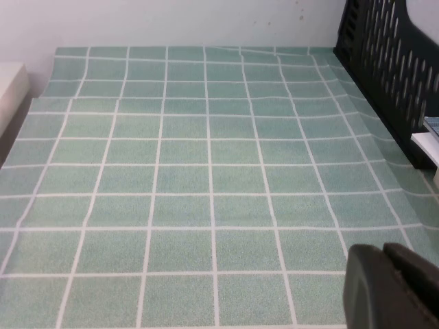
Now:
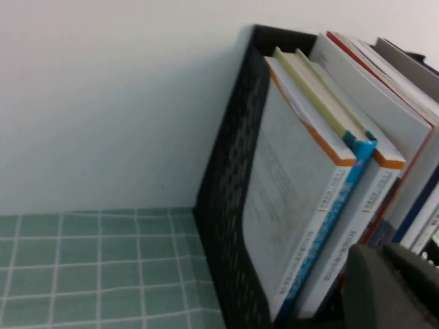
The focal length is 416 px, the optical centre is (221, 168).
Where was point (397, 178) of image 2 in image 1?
out of view
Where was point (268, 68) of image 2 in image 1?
out of view
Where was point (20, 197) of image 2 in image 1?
[167, 25]
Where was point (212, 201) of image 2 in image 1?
[363, 15]
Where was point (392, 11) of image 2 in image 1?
out of view
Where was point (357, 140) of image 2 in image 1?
out of view
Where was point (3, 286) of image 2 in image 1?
[160, 90]
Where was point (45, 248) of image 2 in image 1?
[193, 69]
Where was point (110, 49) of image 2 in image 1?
out of view
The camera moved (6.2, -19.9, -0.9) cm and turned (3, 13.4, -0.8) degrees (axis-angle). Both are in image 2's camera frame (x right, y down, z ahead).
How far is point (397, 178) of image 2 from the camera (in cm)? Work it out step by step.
Match in image 1: out of view, so can't triangulate
Estimated depth ≈ 33.1 cm
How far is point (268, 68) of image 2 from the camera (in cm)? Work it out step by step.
Match in image 1: out of view, so can't triangulate
Estimated depth ≈ 41.9 cm
